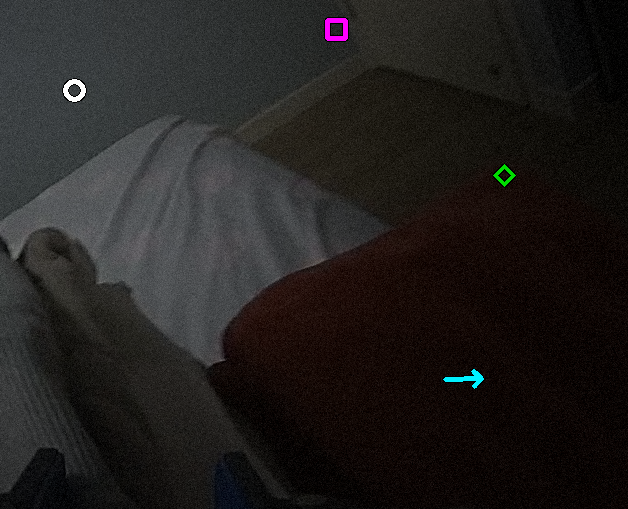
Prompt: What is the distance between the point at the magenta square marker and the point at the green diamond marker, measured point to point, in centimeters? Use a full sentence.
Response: The estimated distance from the point at the green diamond marker to the point at the magenta square marker is 185.7 cm.

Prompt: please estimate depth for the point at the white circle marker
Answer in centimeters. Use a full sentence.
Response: The camera depth at the point at the white circle marker is 188.3 cm.

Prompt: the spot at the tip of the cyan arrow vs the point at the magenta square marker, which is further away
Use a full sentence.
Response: Seen from the camera, of the spot at the tip of the cyan arrow and the point at the magenta square marker the further one is the point at the magenta square marker.

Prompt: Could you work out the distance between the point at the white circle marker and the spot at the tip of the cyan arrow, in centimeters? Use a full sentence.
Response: A straight line from the point at the white circle marker to the spot at the tip of the cyan arrow would be 183.2 cm long.

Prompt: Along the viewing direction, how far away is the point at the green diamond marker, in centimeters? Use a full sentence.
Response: Along the camera's viewing axis, the point at the green diamond marker is 43.1 cm out.

